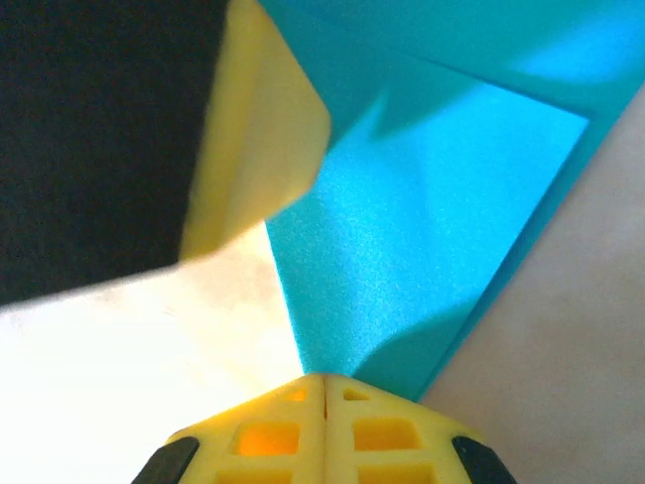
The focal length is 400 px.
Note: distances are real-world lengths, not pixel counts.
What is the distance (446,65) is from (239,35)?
0.145 ft

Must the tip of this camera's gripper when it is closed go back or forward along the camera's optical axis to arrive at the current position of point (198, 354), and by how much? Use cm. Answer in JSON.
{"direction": "forward", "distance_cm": 2.1}

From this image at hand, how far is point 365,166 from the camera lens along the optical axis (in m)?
0.083

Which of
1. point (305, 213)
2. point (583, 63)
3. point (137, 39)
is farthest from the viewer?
point (305, 213)

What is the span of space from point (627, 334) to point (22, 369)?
0.204 metres

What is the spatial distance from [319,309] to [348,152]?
3.6cm

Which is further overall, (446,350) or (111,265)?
(446,350)

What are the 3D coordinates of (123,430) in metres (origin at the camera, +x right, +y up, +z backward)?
(-0.068, -0.063, -0.134)

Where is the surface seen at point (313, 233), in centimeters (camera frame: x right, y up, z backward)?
(-0.2, 0.3, -9.0)

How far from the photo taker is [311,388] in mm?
82

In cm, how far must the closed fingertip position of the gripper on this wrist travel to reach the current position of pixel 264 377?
1.9

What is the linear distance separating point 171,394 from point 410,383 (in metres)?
0.077

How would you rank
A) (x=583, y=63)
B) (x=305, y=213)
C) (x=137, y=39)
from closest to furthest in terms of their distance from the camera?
(x=137, y=39) → (x=583, y=63) → (x=305, y=213)

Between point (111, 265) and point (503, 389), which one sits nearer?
point (111, 265)

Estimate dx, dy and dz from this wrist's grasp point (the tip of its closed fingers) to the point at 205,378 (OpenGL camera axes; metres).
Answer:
(-0.035, -0.003, -0.021)

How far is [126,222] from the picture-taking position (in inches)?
1.93

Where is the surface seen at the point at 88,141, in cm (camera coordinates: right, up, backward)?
(-2.6, 1.2, -4.4)

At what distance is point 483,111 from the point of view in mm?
72

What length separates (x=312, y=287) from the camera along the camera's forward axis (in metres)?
0.092

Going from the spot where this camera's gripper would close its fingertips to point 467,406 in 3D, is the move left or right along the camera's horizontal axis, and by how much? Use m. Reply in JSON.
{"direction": "right", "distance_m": 0.029}

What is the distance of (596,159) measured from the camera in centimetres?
6.7

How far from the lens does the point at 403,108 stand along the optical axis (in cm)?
7.8

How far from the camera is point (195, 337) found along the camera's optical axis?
11.4cm

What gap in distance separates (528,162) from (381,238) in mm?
31

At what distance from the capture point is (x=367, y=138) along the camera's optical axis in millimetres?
82

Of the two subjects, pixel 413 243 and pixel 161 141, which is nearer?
pixel 161 141
